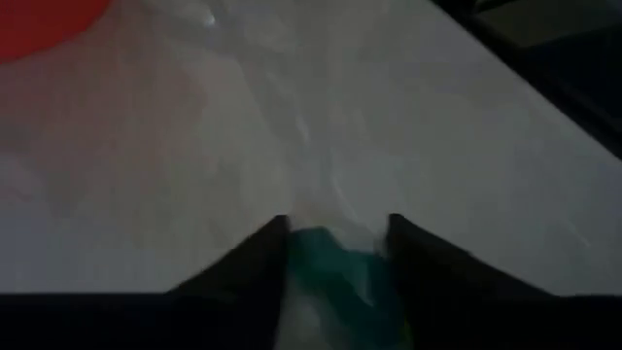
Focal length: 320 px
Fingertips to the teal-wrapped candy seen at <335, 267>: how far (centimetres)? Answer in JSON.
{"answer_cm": 1.4}
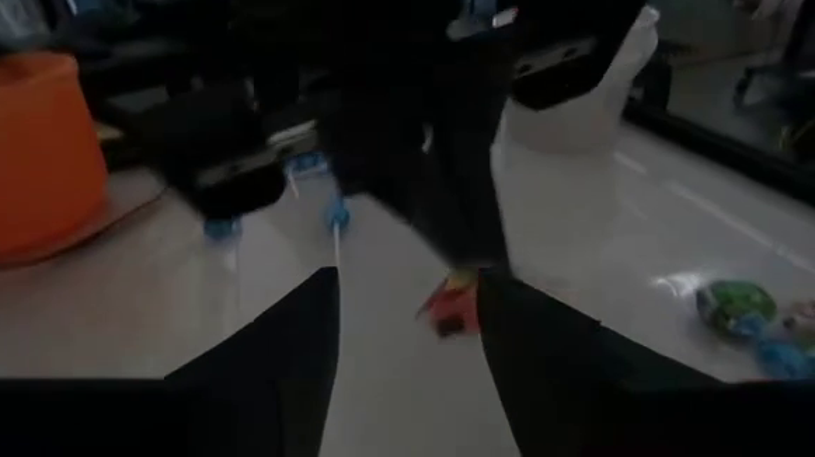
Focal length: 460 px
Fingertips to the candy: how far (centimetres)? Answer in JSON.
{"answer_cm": 19.3}
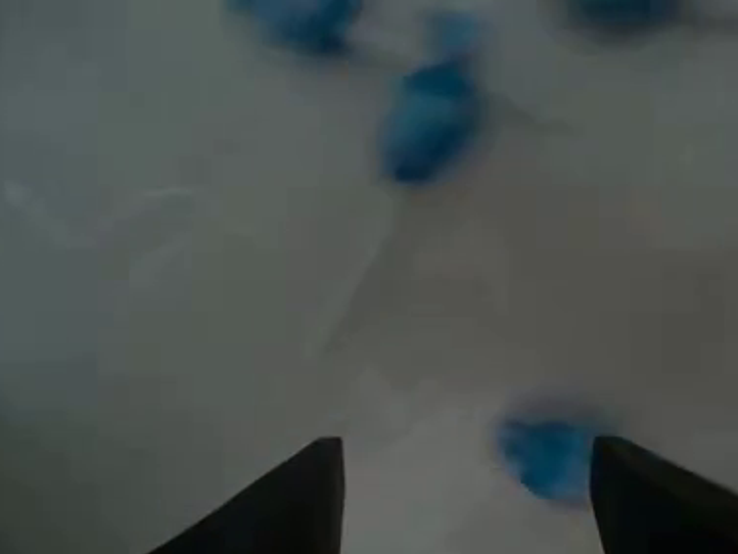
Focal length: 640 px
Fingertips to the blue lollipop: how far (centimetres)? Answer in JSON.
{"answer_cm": 6.7}
